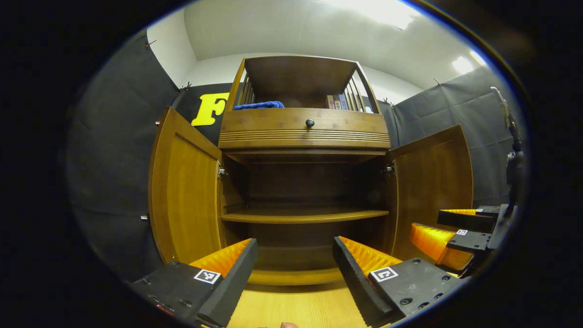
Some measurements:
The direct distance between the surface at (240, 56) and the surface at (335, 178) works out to 171 centimetres.
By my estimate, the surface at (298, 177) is 82 centimetres from the camera.
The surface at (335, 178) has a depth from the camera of 82 centimetres.
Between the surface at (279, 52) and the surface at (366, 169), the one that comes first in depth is the surface at (366, 169).
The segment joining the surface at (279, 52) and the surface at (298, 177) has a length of 208 centimetres.
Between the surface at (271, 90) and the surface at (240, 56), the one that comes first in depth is the surface at (271, 90).
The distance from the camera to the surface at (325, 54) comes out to 163 centimetres.
